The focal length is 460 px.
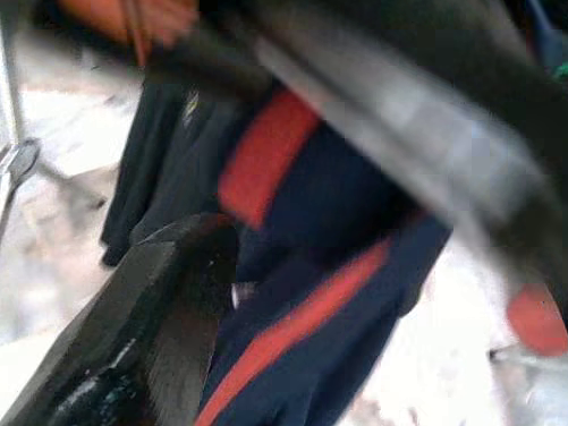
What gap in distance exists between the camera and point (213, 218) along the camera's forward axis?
3.64 inches

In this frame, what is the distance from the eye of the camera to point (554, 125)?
45 mm

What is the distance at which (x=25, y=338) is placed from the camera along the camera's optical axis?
0.854 m

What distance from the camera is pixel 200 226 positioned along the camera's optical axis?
0.085 meters

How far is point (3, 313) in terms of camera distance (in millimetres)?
873

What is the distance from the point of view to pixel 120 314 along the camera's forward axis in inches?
2.41

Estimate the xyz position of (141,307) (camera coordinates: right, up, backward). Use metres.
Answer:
(-0.019, -0.013, -0.062)

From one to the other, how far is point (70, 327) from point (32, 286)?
98.4 centimetres

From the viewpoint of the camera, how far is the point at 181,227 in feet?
0.277

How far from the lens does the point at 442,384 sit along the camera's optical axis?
104.7cm

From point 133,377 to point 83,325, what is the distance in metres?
0.011

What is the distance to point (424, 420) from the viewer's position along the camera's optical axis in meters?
0.967

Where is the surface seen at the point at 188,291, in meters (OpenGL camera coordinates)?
(-0.015, -0.012, -0.071)

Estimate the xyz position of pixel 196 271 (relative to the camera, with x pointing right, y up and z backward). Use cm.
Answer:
(-1.4, -1.0, -7.5)
